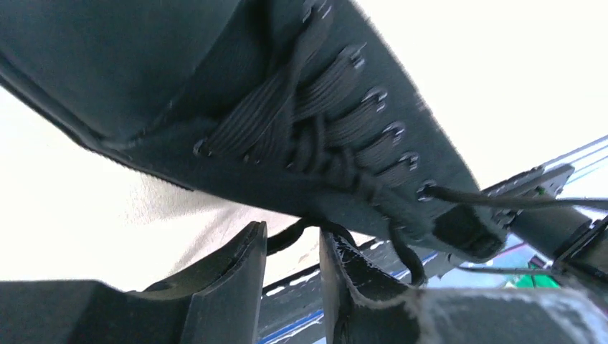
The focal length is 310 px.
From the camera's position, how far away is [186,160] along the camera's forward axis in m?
0.091

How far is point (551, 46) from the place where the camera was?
0.225m

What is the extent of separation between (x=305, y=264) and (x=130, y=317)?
0.646 ft

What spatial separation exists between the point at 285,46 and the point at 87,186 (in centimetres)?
9.6

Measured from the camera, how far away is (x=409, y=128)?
0.356ft

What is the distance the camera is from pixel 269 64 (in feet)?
0.261

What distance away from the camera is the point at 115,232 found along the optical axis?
5.29 inches

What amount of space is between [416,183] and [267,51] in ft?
0.267

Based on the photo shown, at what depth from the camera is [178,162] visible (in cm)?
9.1

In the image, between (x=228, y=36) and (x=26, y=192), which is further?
(x=26, y=192)

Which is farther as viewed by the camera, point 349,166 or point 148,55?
point 349,166

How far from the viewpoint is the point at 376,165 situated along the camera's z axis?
0.363 ft

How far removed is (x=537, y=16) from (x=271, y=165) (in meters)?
0.212

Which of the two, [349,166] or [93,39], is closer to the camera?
[93,39]

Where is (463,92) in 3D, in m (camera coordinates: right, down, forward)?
(0.103, -0.055, 0.204)

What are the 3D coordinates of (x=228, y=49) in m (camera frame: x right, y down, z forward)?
(-0.019, -0.030, 0.074)

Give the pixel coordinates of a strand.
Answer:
[287, 232]

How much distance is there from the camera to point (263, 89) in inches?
3.24
